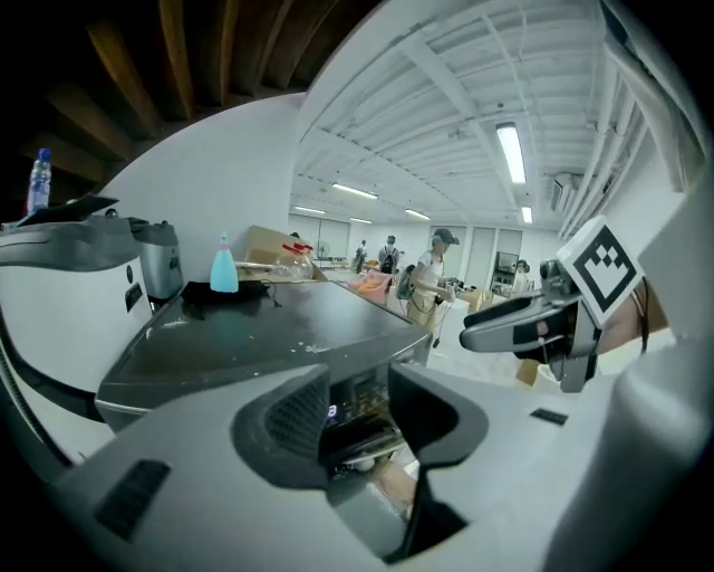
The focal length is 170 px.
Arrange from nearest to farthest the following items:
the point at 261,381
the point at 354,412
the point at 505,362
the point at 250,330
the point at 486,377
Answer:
the point at 261,381, the point at 354,412, the point at 250,330, the point at 486,377, the point at 505,362

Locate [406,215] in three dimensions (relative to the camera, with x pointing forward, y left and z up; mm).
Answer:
(4909, -1500, 2132)

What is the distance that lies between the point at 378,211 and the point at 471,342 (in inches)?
211.02

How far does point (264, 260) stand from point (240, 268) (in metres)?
0.51

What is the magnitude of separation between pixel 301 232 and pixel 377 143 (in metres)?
3.66

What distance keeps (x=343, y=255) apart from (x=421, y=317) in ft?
13.92

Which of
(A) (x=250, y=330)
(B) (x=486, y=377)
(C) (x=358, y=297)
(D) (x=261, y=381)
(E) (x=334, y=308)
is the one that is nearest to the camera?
(D) (x=261, y=381)

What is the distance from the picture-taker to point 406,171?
2.76 m

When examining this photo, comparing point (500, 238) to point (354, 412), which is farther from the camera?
point (500, 238)

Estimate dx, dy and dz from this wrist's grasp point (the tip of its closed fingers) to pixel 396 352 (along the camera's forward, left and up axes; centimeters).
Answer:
(16.7, -5.9, -6.7)

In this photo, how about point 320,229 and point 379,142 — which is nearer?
point 379,142

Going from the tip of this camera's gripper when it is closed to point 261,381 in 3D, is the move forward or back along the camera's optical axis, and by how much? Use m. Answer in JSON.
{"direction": "back", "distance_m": 0.034}

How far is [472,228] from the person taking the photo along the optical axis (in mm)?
4694

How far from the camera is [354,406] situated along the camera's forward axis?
225mm

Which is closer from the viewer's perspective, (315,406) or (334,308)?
(315,406)

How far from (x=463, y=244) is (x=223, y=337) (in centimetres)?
606.2

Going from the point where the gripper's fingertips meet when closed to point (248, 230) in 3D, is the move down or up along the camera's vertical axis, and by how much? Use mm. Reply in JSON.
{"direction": "up", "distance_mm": 497}

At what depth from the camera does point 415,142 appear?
186.4 centimetres

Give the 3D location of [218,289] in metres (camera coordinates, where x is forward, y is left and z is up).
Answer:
(0.387, 0.389, -0.018)

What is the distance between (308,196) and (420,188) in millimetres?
3225

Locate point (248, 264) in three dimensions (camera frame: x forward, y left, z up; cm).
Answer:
(76.4, 56.1, 9.8)

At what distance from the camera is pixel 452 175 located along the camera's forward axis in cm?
256.1

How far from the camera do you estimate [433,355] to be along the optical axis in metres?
2.17

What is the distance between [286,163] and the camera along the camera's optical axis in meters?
1.26

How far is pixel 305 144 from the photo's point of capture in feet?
7.03

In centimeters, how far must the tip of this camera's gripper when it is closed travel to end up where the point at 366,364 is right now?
14.5

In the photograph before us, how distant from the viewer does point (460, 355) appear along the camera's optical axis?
2159mm
